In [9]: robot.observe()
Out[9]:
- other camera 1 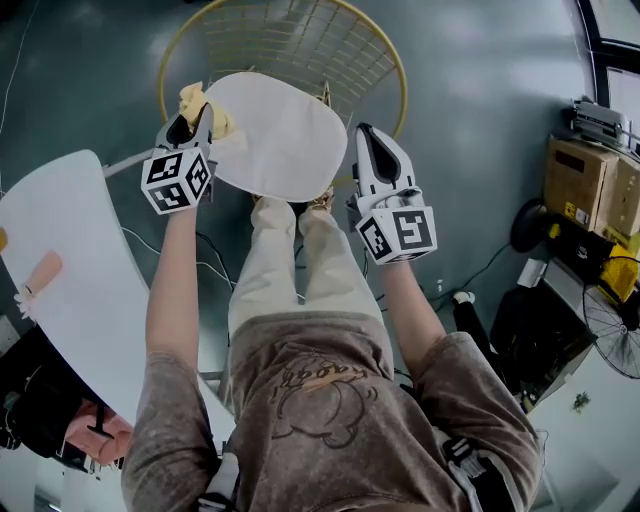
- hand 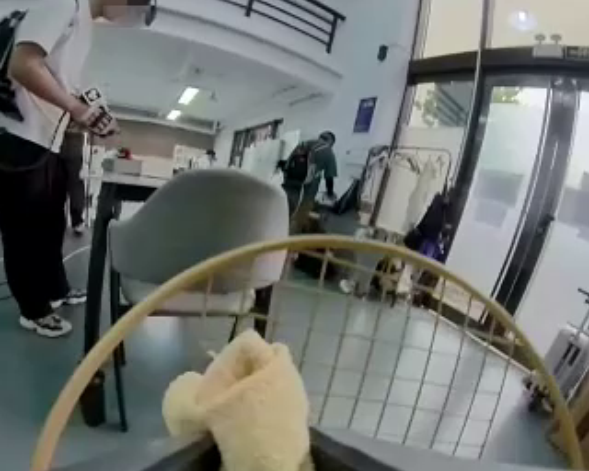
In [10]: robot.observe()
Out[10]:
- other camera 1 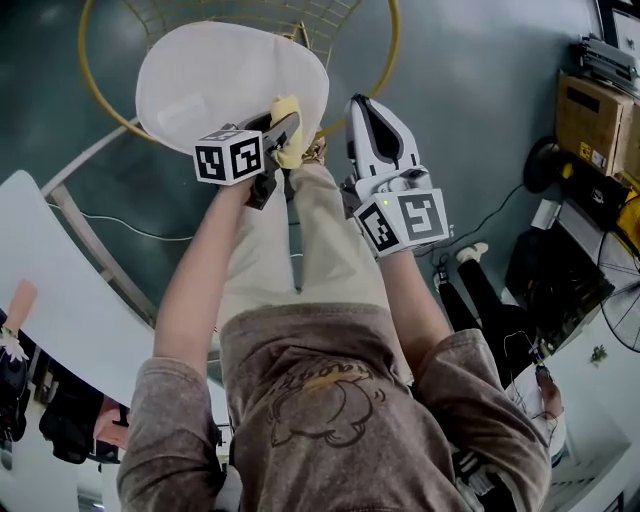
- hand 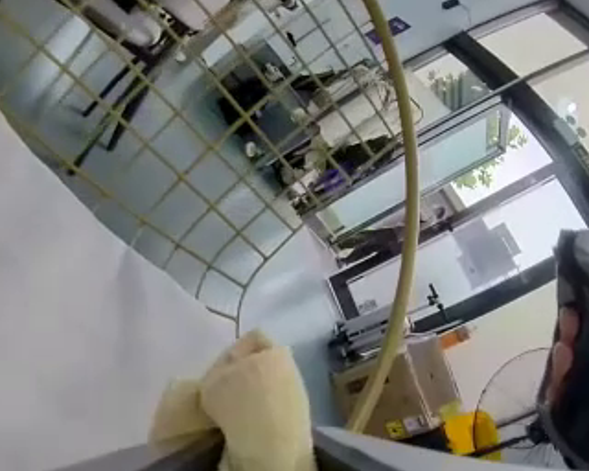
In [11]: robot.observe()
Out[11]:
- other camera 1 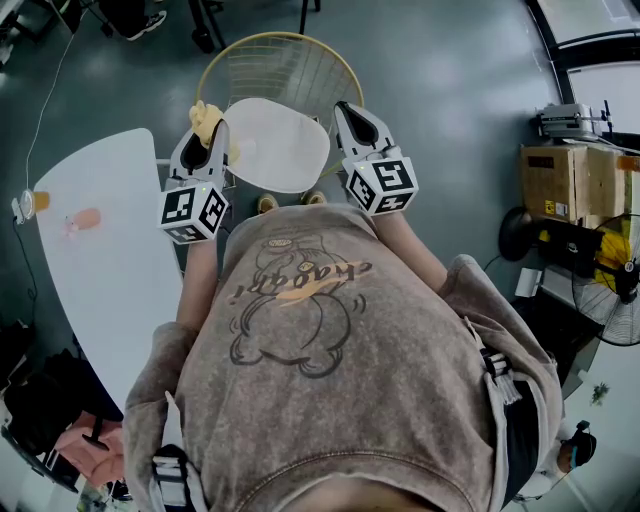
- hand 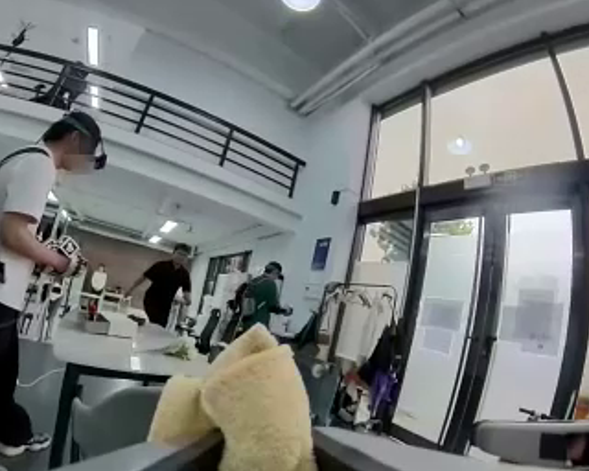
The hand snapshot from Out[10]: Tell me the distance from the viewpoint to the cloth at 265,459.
Roughly 2.7 inches
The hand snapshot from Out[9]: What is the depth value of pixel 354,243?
Roughly 12.2 inches
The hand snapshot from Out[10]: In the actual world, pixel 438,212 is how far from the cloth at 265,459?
Roughly 110.5 inches
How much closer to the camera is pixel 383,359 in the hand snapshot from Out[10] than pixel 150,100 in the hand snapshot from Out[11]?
130.5 inches
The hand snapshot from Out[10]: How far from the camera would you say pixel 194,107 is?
Roughly 83.4 inches
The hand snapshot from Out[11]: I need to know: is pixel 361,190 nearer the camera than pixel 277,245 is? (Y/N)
Y
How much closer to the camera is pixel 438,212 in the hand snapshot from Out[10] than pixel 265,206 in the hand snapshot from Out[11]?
74.7 inches
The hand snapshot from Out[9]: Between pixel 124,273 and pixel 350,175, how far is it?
Roughly 131.0 inches
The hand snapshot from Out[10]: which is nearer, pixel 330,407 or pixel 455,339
Pixel 330,407
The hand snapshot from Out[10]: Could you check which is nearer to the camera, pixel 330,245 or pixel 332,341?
Pixel 332,341
